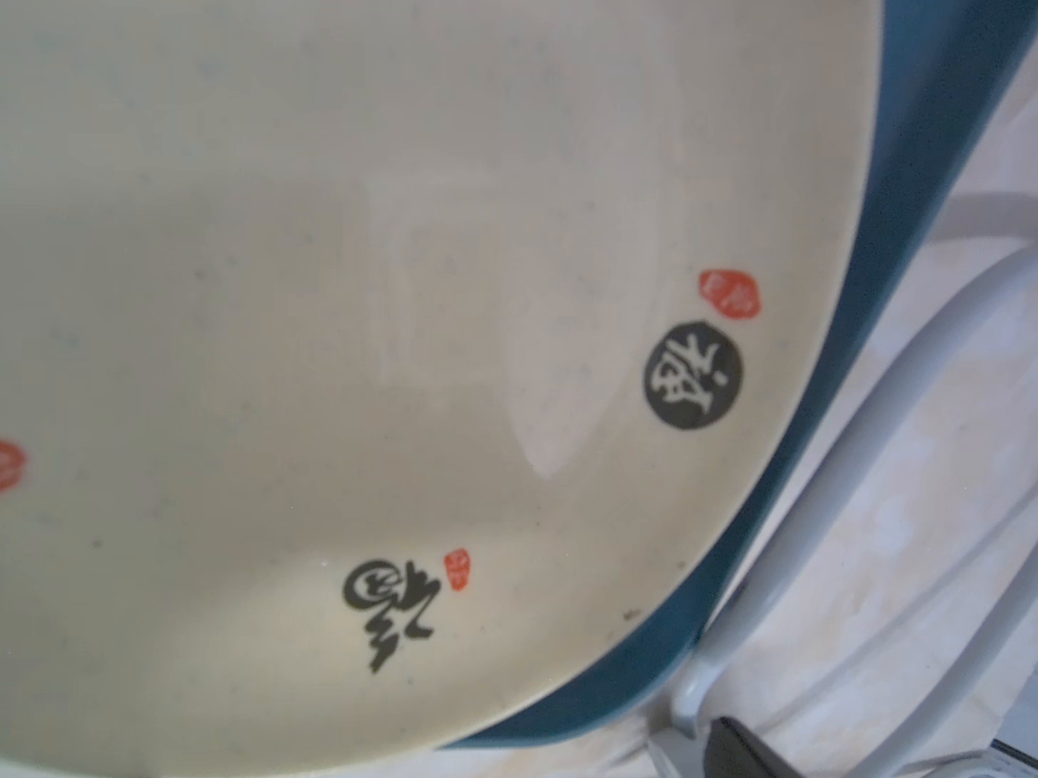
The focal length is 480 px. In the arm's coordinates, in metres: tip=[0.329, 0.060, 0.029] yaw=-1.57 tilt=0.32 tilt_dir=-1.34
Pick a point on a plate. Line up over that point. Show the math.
Plate: at (313, 293)
Going straight down, the gripper lands at: (451, 644)
Gap right in the picture: about -0.021 m
Gap up in the picture: about 0.074 m
Picture right, in the arm's axes = (cos(yaw), sin(yaw)) = (cos(-1.57), sin(-1.57)) = (0.001, -1.000)
Picture up, in the arm's axes = (-sin(yaw), cos(yaw)) = (1.000, 0.001)
Move = gap right * picture right + gap up * picture up = -0.021 * (0.001, -1.000) + 0.074 * (1.000, 0.001) = (0.074, 0.021) m
Target = tip + move = (0.329, 0.060) + (0.074, 0.021) = (0.403, 0.081) m
Length of the move = sqrt(0.074^2 + 0.021^2) = 0.077 m
Lined up to begin with (within 0.02 m)? 0.077 >= 0.02, so no
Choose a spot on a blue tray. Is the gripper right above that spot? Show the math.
Blue tray: at (951, 86)
Going straight down, the gripper lands at: (451, 644)
Gap right in the picture: about 0.086 m
Gap up in the picture: about 0.104 m
Picture right, in the arm's axes = (cos(yaw), sin(yaw)) = (cos(-1.57), sin(-1.57)) = (0.001, -1.000)
Picture up, in the arm's axes = (-sin(yaw), cos(yaw)) = (1.000, 0.001)
Move = gap right * picture right + gap up * picture up = 0.086 * (0.001, -1.000) + 0.104 * (1.000, 0.001) = (0.104, -0.086) m
Target = tip + move = (0.329, 0.060) + (0.104, -0.086) = (0.433, -0.026) m
Length of the move = sqrt(0.104^2 + (-0.086)^2) = 0.135 m
Lined up (within 0.02 m)? 0.135 >= 0.02, so no
